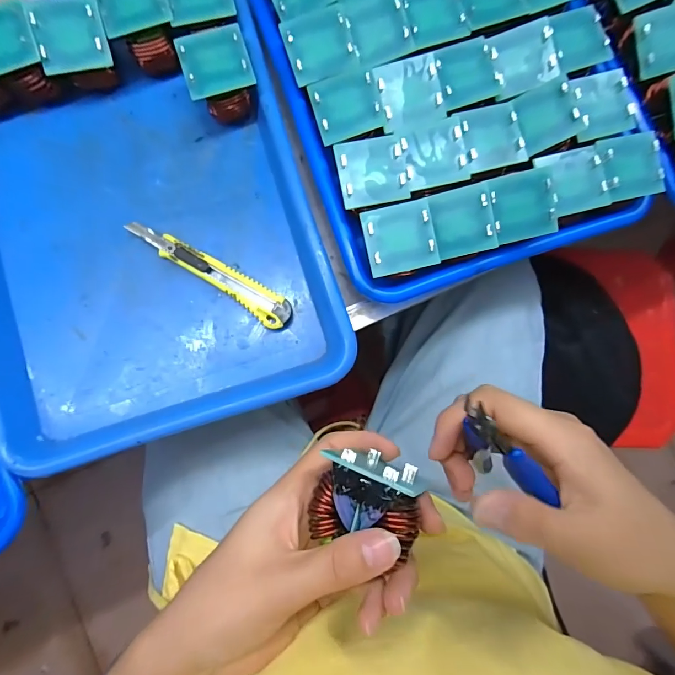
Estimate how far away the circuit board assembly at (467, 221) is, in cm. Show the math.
Edges: (456, 188), (471, 254)
Real span parallel to the image plane ≈ 4.6 cm
Span in the image = sqrt((471 - 456)^2 + (254 - 188)^2) = 68 px
Focal length ≈ 400 px
Distance from the camera = focal length * real span / span in the image = 400 * 4.6 / 68 = 27.1 cm
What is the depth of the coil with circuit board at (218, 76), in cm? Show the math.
Edges: (205, 29), (234, 124)
Real span parallel to the image plane ≈ 7.5 cm
Span in the image = sqrt((234 - 205)^2 + (124 - 29)^2) = 99 px
Distance from the camera = focal length * real span / span in the image = 400 * 7.5 / 99 = 30.3 cm
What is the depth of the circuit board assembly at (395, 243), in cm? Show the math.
Edges: (365, 246), (434, 231)
Real span parallel to the image plane ≈ 4.7 cm
Span in the image = sqrt((434 - 365)^2 + (246 - 231)^2) = 71 px
Distance from the camera = focal length * real span / span in the image = 400 * 4.7 / 71 = 26.5 cm
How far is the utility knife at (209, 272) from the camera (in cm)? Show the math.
Edges: (136, 223), (288, 323)
Real span parallel to the image plane ≈ 13.9 cm
Span in the image = sqrt((288 - 136)^2 + (323 - 223)^2) = 182 px
Distance from the camera = focal length * real span / span in the image = 400 * 13.9 / 182 = 30.5 cm
